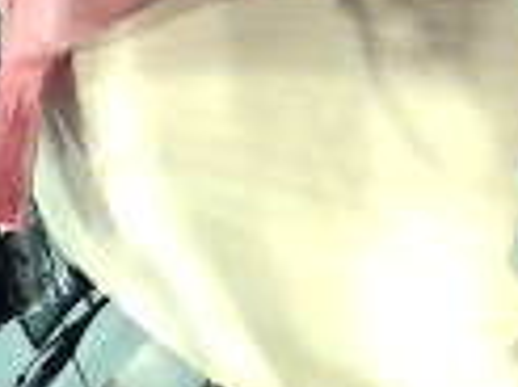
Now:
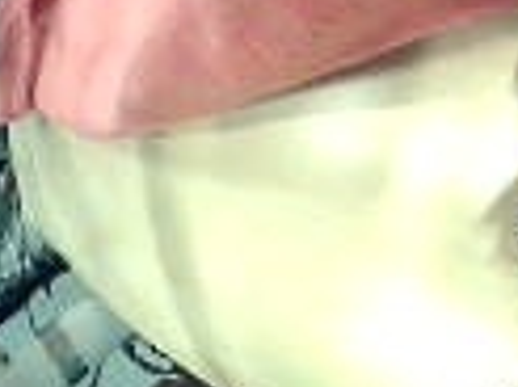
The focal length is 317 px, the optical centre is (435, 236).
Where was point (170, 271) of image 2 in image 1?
[310, 362]
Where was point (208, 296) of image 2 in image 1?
out of view
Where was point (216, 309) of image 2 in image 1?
out of view
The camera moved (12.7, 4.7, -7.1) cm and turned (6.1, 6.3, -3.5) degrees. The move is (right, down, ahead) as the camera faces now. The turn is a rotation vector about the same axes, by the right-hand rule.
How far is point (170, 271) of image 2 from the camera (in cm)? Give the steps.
In image 1: (310, 362)
Lens distortion: too large to triangulate
Depth by eye ≈ 20.5 cm
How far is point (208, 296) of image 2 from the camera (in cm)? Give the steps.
In image 1: out of view, so can't triangulate
Depth by eye ≈ 20.2 cm
